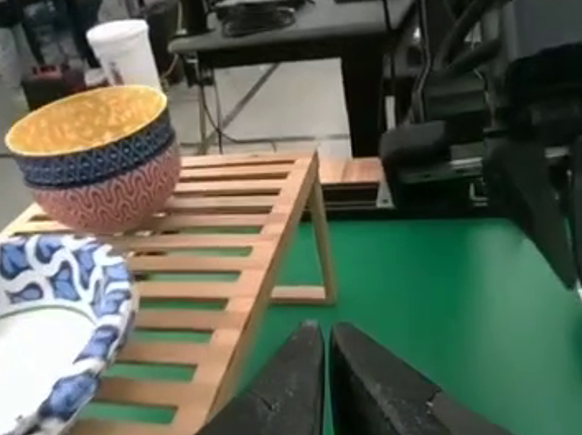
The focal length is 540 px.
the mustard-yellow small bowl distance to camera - 35 cm
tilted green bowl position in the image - Can't see any tilted green bowl
